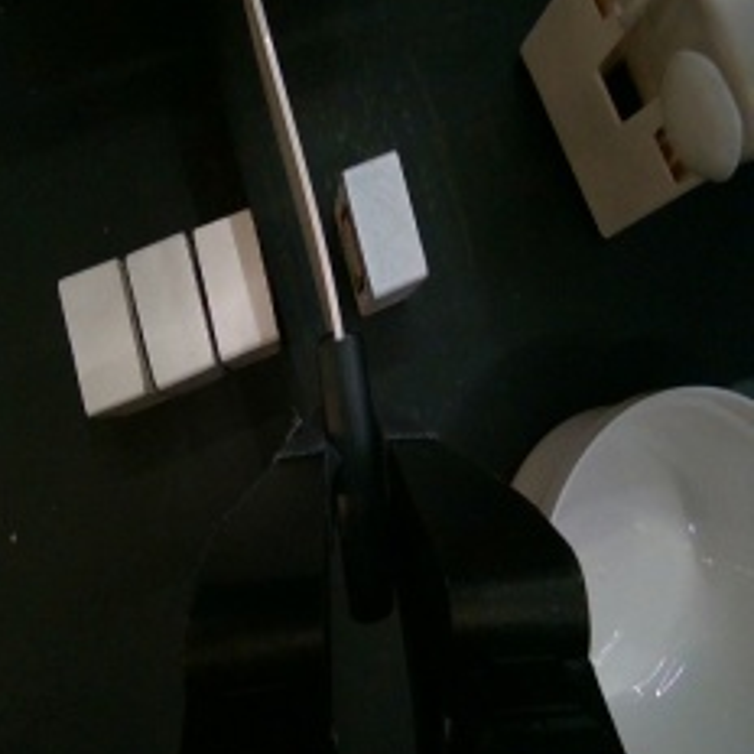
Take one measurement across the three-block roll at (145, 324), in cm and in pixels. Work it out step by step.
Real size ≈ 7.2 cm
Opposite edges: (72, 351), (265, 281)
Size in the image = √((265 − 72)² + (351 − 281)²) = 205 px
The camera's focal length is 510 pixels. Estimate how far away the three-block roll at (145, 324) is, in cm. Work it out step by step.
Distance = focal length × real size / size in the image = 510 × 7.2 / 205 = 17.9 cm
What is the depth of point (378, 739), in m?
0.219
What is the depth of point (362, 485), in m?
0.111
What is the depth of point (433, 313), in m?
0.237
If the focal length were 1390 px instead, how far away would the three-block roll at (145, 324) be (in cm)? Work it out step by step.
Distance = focal length × real size / size in the image = 1390 × 7.2 / 205 = 48.8 cm
